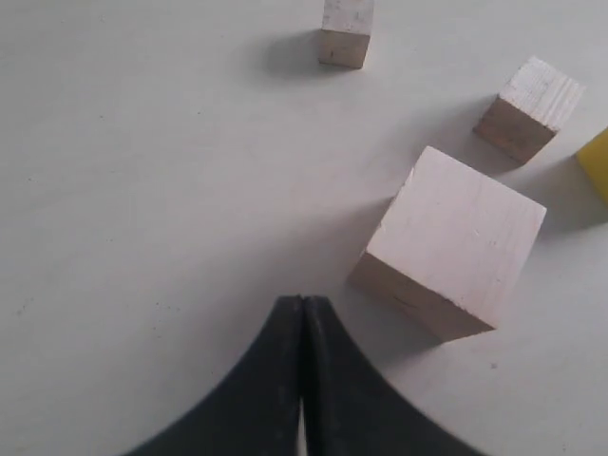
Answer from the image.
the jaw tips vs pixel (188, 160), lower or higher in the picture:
lower
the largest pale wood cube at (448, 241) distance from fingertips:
16.0 cm
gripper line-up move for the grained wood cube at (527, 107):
15.8 cm to the right; 2.0 cm up
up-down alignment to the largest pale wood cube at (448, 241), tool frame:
3.7 cm down
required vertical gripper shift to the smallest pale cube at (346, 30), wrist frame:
7.2 cm up
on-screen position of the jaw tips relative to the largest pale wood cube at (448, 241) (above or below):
below
